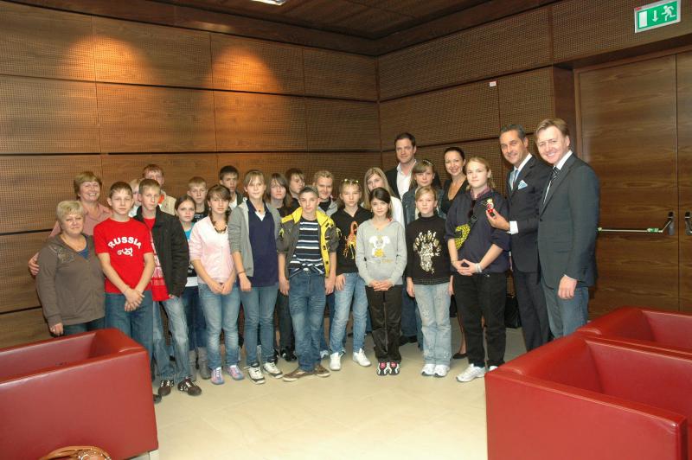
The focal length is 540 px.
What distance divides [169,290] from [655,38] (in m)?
4.11

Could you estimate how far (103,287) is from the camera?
3.41 m

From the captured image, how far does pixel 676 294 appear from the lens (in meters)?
4.45

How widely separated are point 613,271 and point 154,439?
13.3ft

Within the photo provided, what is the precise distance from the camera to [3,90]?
13.1ft

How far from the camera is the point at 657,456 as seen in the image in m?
1.63

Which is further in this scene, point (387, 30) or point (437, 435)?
point (387, 30)

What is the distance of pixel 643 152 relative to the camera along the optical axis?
4.57 meters

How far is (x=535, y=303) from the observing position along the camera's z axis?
3408mm

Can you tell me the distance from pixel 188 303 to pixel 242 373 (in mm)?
675

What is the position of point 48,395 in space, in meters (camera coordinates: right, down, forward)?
(-1.31, 0.73, 2.35)

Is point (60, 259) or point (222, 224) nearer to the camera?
point (60, 259)

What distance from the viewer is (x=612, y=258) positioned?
190 inches

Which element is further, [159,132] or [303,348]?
[159,132]

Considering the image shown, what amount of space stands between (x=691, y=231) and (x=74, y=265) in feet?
15.1

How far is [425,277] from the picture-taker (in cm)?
381

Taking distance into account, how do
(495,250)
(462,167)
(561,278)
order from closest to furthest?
(561,278) → (495,250) → (462,167)

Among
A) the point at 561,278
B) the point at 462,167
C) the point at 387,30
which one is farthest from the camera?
the point at 387,30

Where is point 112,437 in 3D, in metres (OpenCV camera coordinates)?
(-1.11, 0.99, 2.54)

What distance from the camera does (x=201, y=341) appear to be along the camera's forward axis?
413cm

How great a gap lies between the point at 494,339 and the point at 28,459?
109 inches

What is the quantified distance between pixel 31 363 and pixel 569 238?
2.89 metres

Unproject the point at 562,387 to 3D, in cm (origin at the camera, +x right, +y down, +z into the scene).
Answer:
(76, 56, 189)
